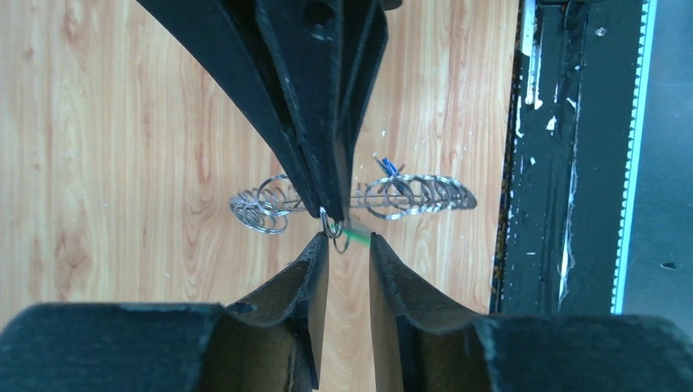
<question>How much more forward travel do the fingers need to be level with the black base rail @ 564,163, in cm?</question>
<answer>about 19.5 cm</answer>
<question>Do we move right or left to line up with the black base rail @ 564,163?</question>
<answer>right</answer>
